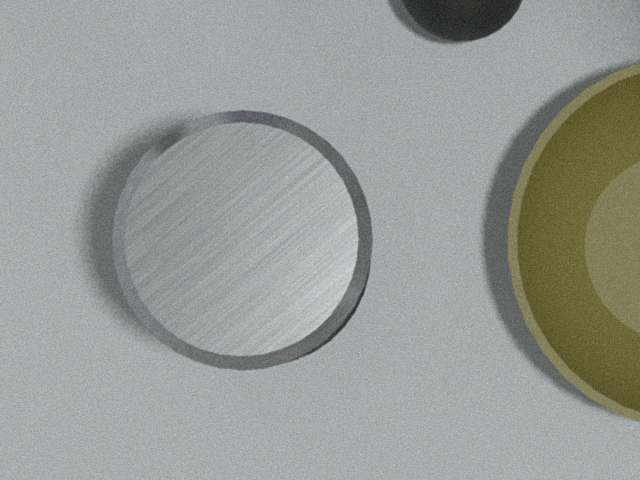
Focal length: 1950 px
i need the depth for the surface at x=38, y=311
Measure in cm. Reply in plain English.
Seen from the camera, the surface at x=38, y=311 lies at a depth of 66.2 cm.
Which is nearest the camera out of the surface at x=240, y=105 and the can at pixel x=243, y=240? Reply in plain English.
Of the can at pixel x=243, y=240 and the surface at x=240, y=105, the one nearer the lens is the can at pixel x=243, y=240.
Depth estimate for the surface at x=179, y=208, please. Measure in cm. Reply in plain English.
The camera sees the surface at x=179, y=208 at a depth of 55.2 cm.
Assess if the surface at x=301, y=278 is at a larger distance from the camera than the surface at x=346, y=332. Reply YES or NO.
NO
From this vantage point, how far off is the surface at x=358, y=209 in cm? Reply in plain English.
Measured from the camera, the surface at x=358, y=209 is 55.2 cm away.
